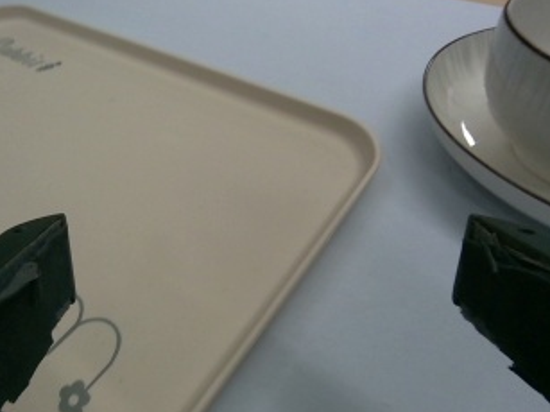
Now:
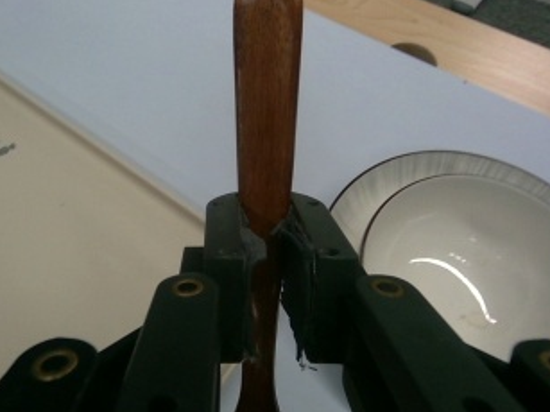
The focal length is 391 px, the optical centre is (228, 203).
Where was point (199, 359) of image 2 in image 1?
on the gripper
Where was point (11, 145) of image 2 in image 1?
[58, 63]
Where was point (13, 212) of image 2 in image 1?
[55, 108]
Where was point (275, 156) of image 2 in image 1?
moved
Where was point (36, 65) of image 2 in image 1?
[88, 17]
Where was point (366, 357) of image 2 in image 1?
on the gripper
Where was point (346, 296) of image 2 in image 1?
on the gripper
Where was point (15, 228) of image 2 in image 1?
[56, 120]
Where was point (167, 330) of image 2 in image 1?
on the gripper
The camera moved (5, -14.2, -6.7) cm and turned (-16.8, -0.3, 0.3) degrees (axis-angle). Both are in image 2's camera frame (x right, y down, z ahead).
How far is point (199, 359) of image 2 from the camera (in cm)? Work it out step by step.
Same point in image 1: it moves with the camera, so can't triangulate
Depth ≈ 5.4 cm
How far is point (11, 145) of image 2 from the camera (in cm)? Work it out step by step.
Same point in image 1: (58, 63)
Lens distortion: small
With the camera's turn undone = (58, 63) rotated by (16.8, 0.3, -0.3) degrees = (31, -85)
Disparity in y = -85 - 145 = -230 px
Pixels from centre = -85 - 203 = -288 px
Depth = (focal length · move down - pixels from centre · move ahead) / disparity = (391 · (-14.2) - (-288) · (-6.7)) / (-230) = (-5552.2 - 1929.6) / (-230) = -7481.8 / (-230) = 32.5 cm
